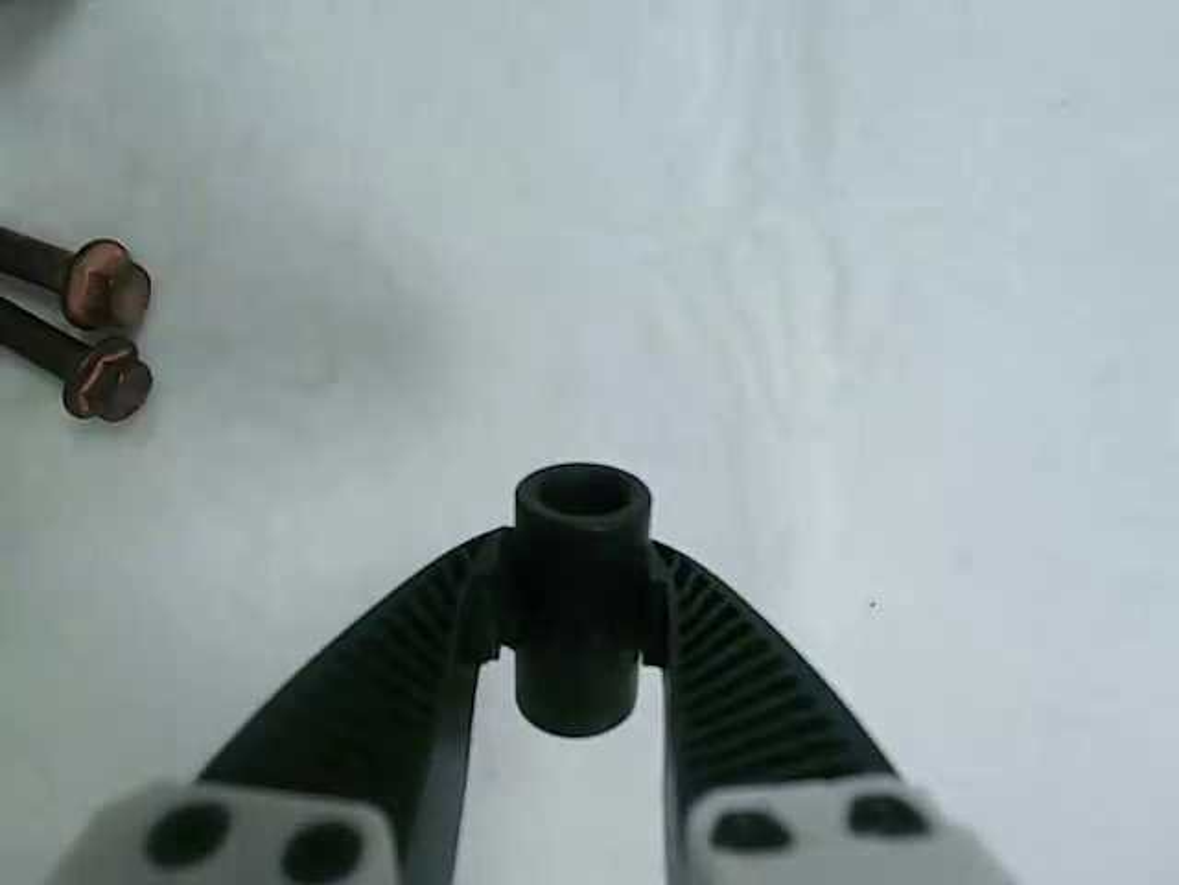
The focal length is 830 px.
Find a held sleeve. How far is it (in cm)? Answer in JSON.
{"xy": [583, 618], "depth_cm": 12.0}
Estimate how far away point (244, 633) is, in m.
0.213
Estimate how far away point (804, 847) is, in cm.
7.3
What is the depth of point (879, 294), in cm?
19.2
